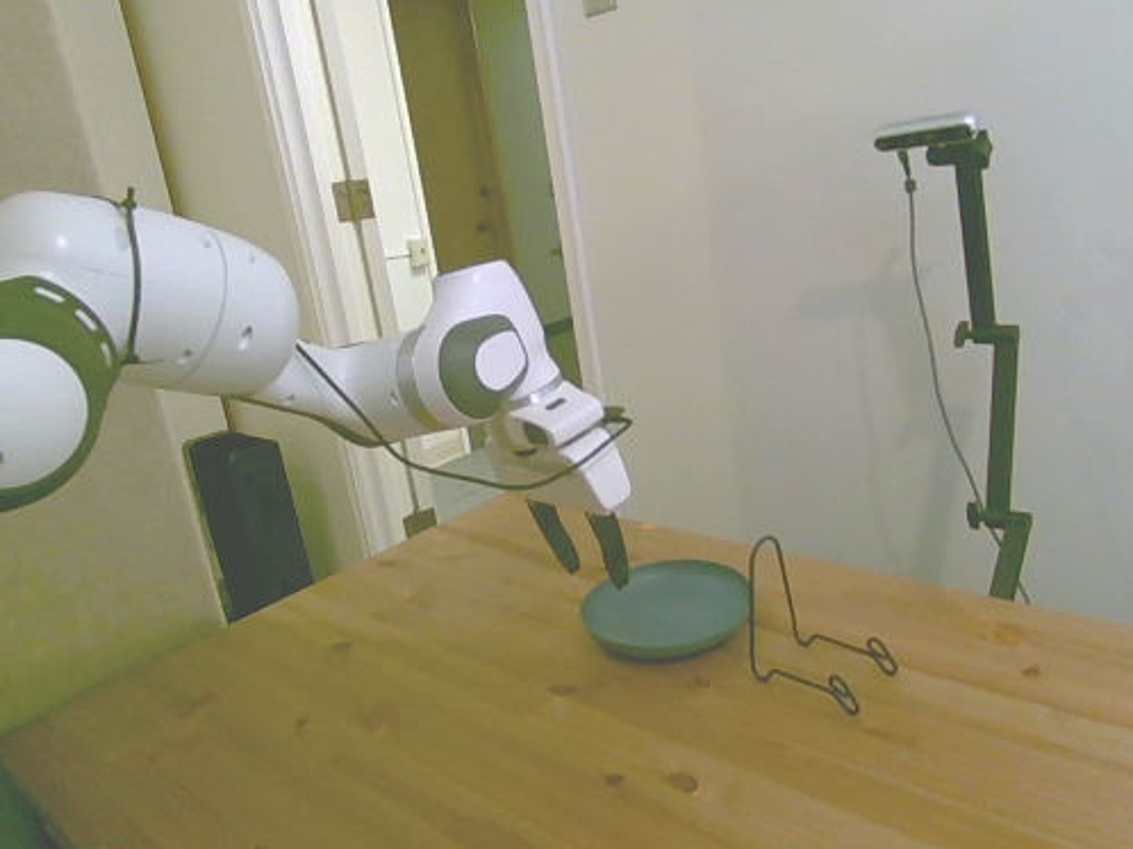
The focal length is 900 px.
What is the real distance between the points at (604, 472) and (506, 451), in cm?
15.0
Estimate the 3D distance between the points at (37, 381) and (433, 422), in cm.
37.7
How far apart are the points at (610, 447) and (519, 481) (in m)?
0.151
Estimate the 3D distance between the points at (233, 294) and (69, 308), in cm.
10.7
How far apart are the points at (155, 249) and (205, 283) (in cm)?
3.3
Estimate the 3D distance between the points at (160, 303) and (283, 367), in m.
0.103
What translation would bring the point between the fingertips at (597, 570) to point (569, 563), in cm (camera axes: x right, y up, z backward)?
-3.1, 0.2, -2.6
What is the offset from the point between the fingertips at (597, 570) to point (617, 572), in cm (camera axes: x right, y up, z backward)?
2.3, 0.7, 4.5
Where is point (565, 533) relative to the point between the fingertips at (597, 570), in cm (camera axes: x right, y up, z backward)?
-3.5, 3.5, -2.2
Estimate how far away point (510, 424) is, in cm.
84.9
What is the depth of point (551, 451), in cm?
83.9
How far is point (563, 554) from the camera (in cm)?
96.9
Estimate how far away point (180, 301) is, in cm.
52.9
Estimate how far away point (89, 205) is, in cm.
50.8
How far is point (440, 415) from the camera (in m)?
0.766
